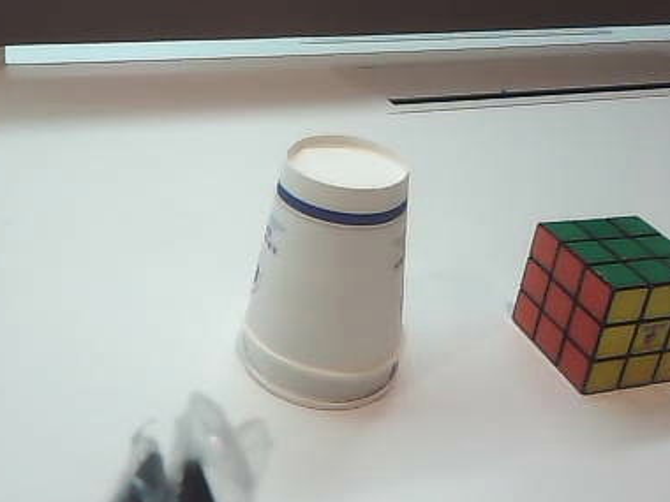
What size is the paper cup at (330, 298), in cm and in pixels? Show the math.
Actual size ≈ 11.5 cm
Opposite edges: (305, 403), (368, 141)
Apparent size = √((368 - 305)² + (403 - 141)²) = 269 px
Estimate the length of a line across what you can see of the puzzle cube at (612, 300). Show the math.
Actual size ≈ 9.1 cm
Opposite edges: (582, 392), (640, 218)
Apparent size = √((640 - 582)² + (392 - 218)²) = 183 px
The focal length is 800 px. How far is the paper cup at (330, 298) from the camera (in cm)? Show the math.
Distance = focal length · actual size / apparent size = 800 · 11.5 / 269 = 34.2 cm
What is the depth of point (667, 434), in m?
0.344
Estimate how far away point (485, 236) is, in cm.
48.5
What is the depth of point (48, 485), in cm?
29.4
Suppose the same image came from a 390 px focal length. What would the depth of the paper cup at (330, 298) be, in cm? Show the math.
Distance = focal length · actual size / apparent size = 390 · 11.5 / 269 = 16.7 cm
